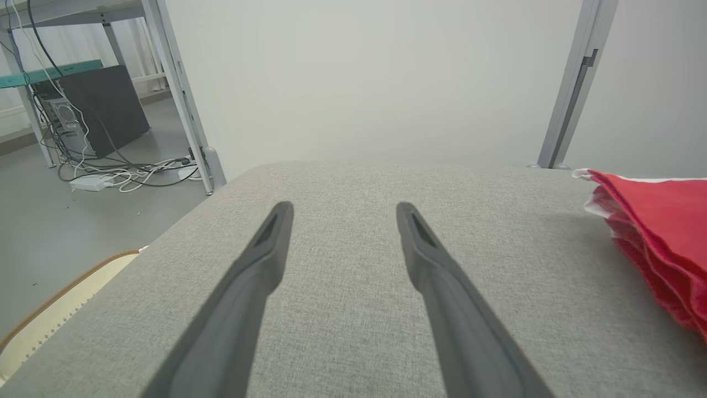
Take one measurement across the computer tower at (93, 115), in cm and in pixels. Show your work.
Physical span ~ 46.3 cm
Edge pixels: (77, 73), (109, 154)
Apparent span = sqrt((109 - 77)**2 + (154 - 73)**2) = 87 px
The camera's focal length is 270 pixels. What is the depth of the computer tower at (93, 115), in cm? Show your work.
Distance from the camera = focal length * physical span / apparent span = 270 * 46.3 / 87 = 143.7 cm
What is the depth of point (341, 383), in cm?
16.7
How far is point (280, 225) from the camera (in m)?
0.088
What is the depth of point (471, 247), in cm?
25.5
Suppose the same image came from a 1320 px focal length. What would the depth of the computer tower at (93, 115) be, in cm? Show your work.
Distance from the camera = focal length * physical span / apparent span = 1320 * 46.3 / 87 = 702.5 cm
